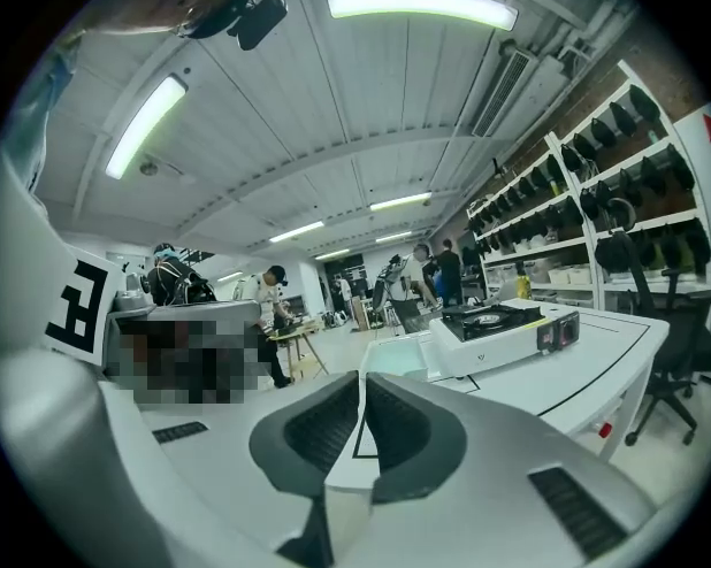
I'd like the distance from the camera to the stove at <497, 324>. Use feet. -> ~1.2 feet
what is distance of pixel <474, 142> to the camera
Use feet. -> ~6.7 feet
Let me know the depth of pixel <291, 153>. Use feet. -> ~6.4 feet
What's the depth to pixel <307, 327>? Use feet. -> ~6.9 feet
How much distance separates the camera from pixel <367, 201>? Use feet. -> ~12.7 feet
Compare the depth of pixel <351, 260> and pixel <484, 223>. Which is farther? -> pixel <351, 260>
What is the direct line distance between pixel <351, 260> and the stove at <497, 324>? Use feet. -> ~16.4 feet
